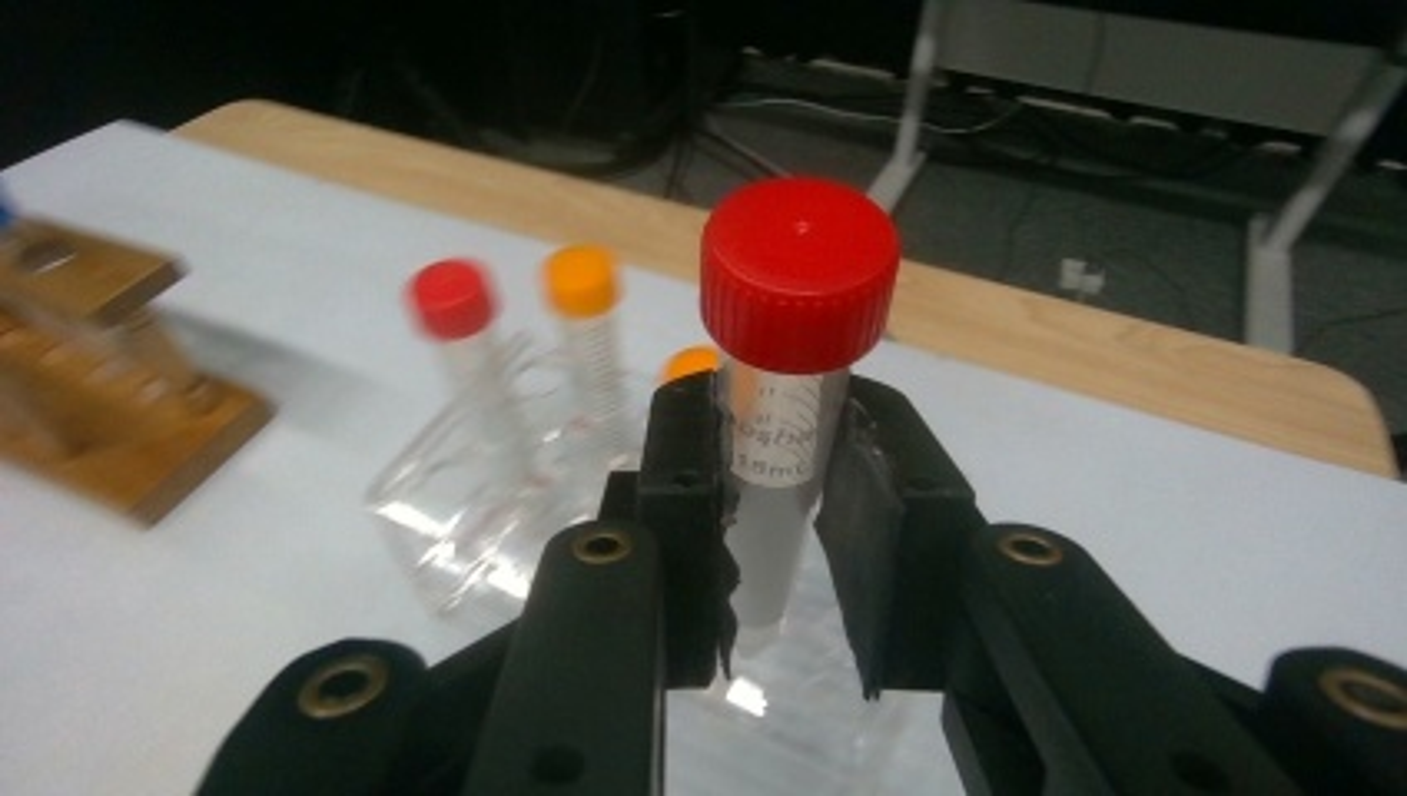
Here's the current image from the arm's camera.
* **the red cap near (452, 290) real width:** 0.02 m
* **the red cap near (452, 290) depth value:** 0.18 m
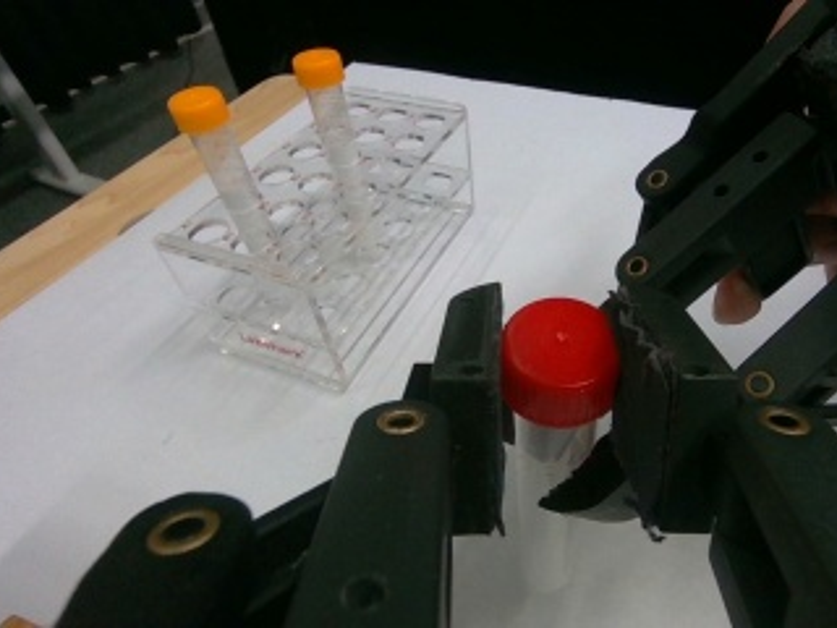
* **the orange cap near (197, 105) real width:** 0.02 m
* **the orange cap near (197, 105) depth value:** 0.22 m
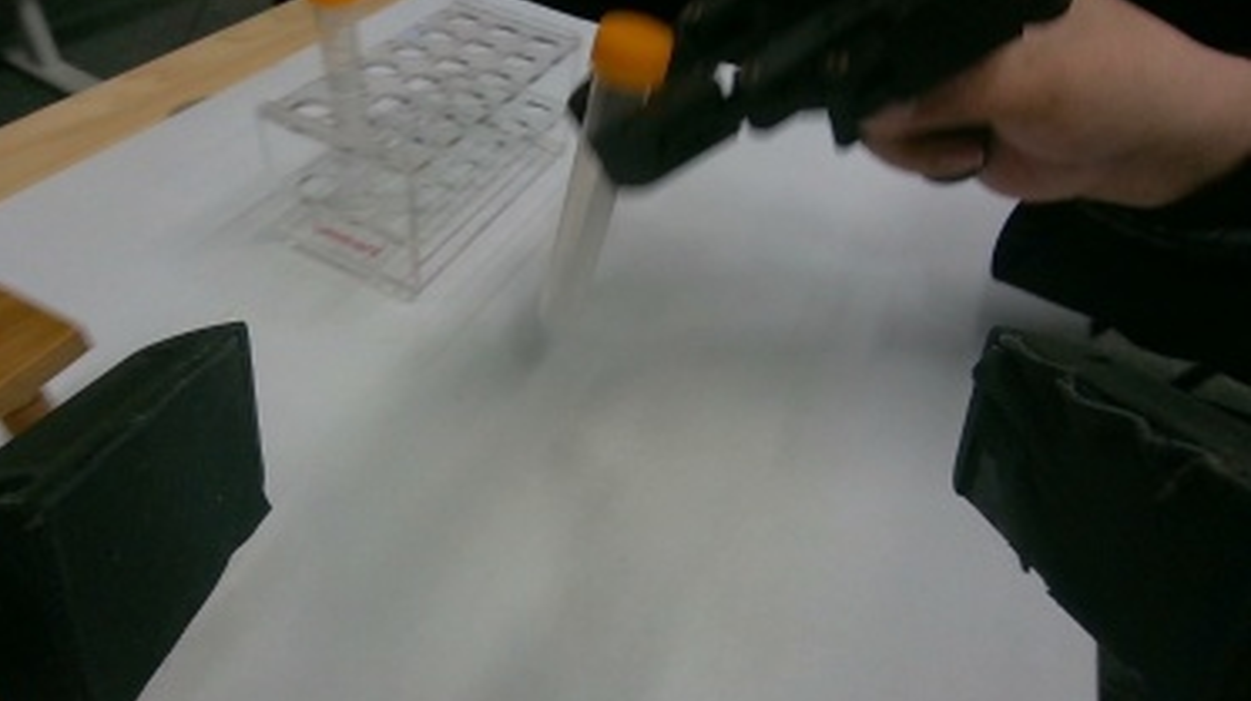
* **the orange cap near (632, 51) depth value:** 0.19 m
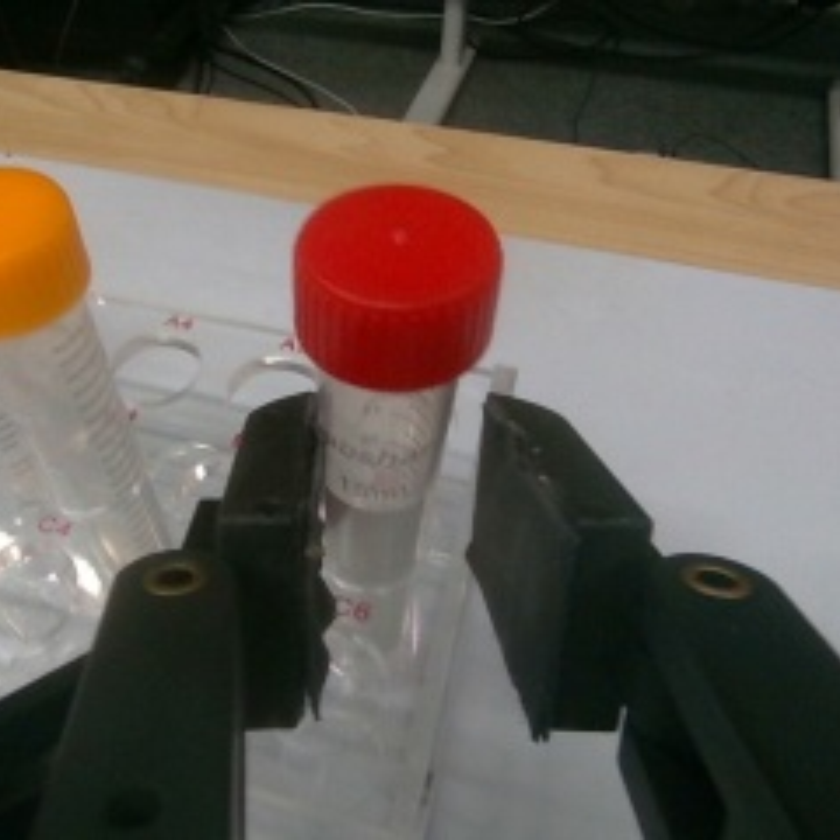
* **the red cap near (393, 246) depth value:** 0.06 m
